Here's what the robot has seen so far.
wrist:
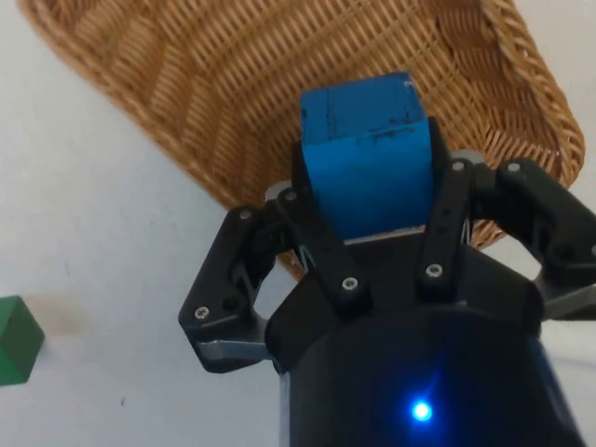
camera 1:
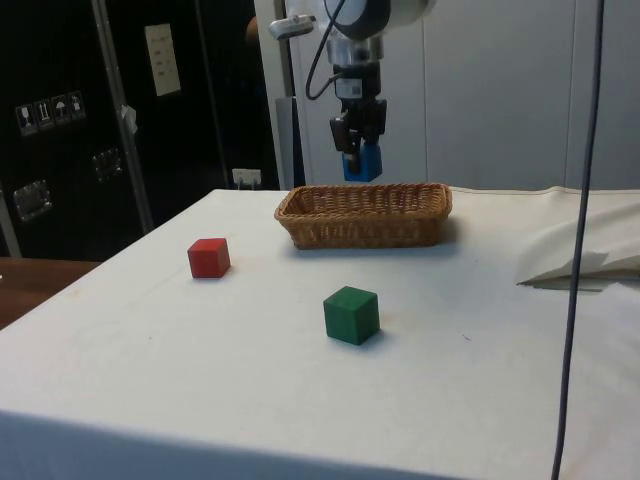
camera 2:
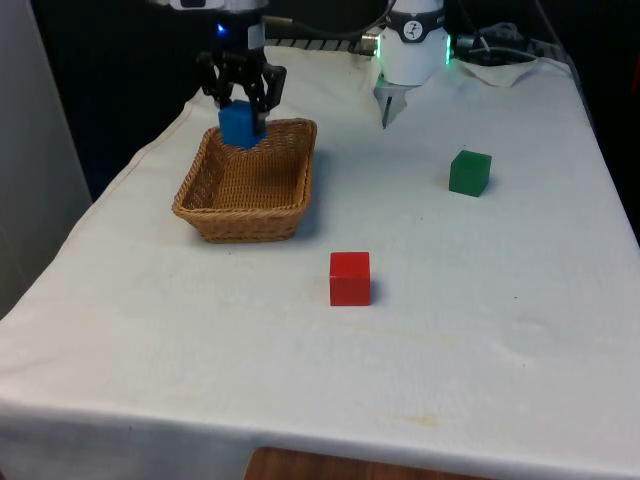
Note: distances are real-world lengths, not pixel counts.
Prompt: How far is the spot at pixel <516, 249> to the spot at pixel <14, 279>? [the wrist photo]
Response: 400 millimeters

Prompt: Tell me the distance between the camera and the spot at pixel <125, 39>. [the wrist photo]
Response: 300 millimeters

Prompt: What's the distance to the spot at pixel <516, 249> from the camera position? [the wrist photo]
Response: 462 millimeters

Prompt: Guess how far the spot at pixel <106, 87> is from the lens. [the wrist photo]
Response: 286 millimeters

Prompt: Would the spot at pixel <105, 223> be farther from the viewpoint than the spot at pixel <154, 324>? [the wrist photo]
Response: nope

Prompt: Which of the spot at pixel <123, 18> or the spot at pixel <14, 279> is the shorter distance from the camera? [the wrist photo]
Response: the spot at pixel <123, 18>

